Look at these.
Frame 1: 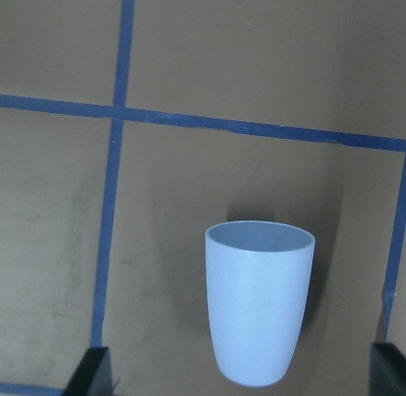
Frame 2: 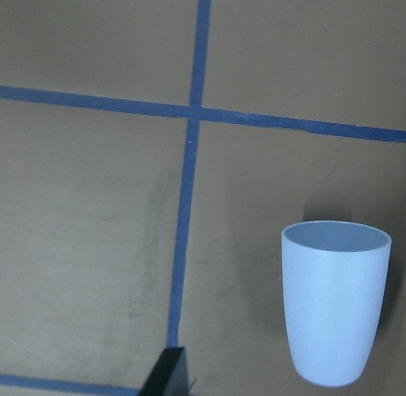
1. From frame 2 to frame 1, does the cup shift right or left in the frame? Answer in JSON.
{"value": "left"}
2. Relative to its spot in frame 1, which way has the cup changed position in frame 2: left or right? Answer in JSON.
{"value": "right"}
